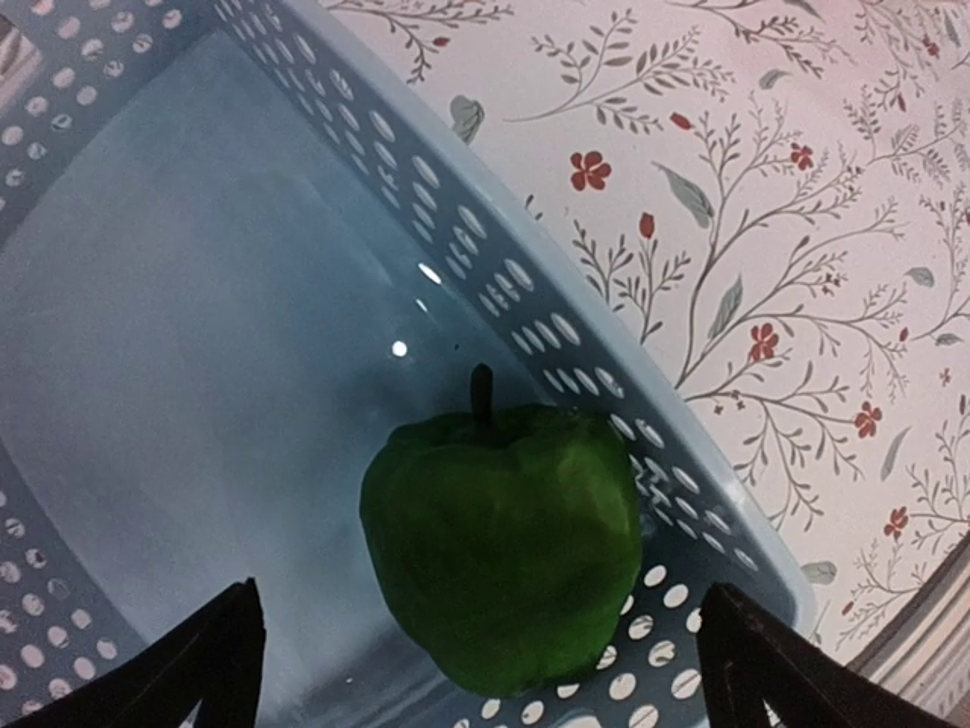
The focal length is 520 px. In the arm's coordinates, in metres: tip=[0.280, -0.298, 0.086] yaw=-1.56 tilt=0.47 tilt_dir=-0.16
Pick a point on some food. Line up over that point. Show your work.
Food: pixel (500, 516)
Where the gripper would land: (476, 591)
Error right in the image ≈ 0.005 m
Error up in the image ≈ 0.018 m
Image right, in the arm's axes = (cos(yaw), sin(yaw)) = (cos(-1.56), sin(-1.56)) = (0.011, -1.000)
Image up, in the arm's axes = (-sin(yaw), cos(yaw)) = (1.000, 0.011)
Move = error right × image right + error up × image up = 0.005 × (0.011, -1.000) + 0.018 × (1.000, 0.011) = (0.018, -0.005) m
Goal = tip + move = (0.280, -0.298) + (0.018, -0.005) = (0.298, -0.303) m
Distance to move = √(0.018² + (-0.005)²) = 0.019 m
Lined up to begin with (within 0.02 m)? 0.019 < 0.02, so yes
